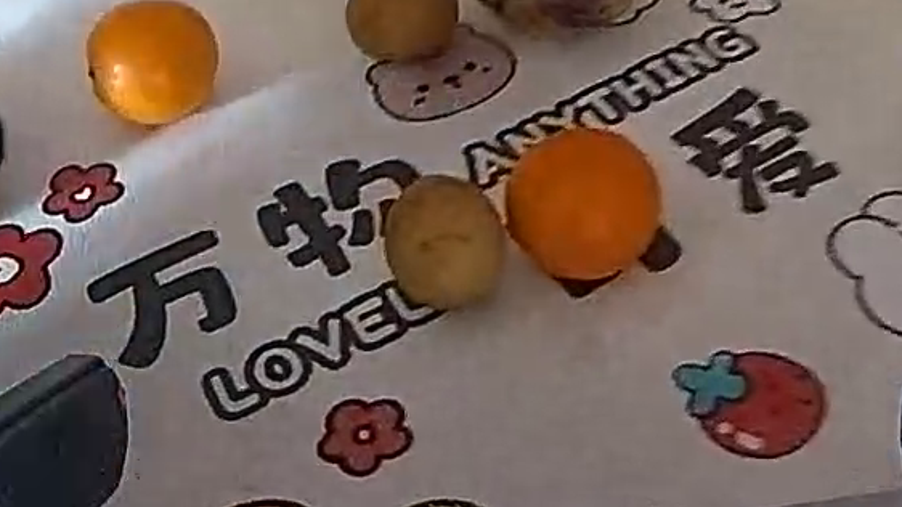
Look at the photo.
To move the view from the orange located at (583,193) over to the small brown fruit located at (440,230), should the frame pan left or right?
=> left
If your gaze crosses the photo side to side and lands on the orange located at (583,193) earlier than the small brown fruit located at (440,230), which edge is it heading toward, right or left?
=> left
